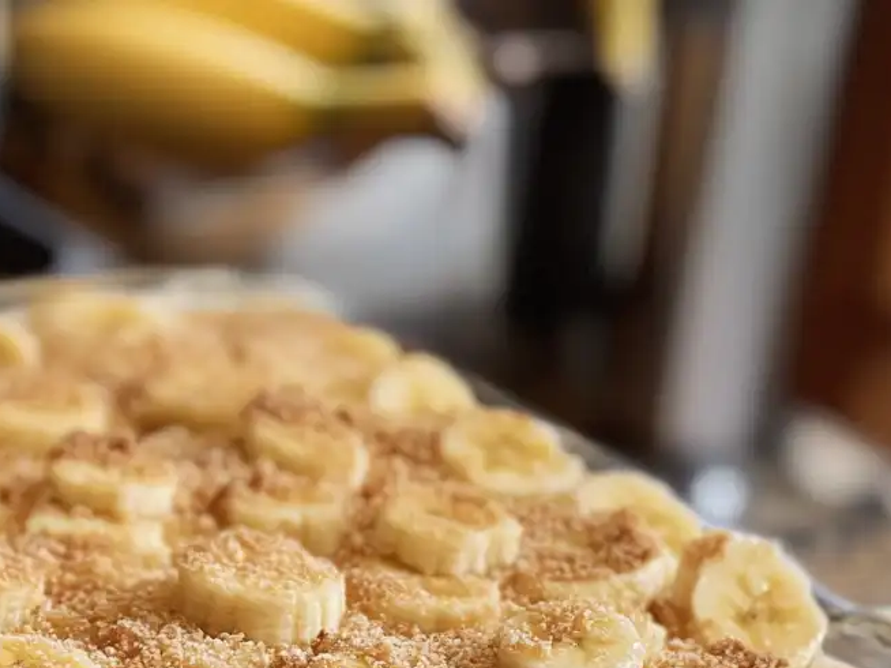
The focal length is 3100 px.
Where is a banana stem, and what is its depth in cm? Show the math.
Position in the image: (399, 105)
Edges: (330, 97), (480, 112)
Apparent size = sqrt((480 - 330)**2 + (112 - 97)**2) = 151 px
Actual size ~ 4.9 cm
Depth = focal length * actual size / apparent size = 3100 * 4.9 / 151 = 100.6 cm
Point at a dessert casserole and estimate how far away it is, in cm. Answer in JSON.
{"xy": [124, 638], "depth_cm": 59.0}
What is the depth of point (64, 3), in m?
1.057
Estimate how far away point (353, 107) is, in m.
1.012
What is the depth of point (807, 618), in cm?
60.9
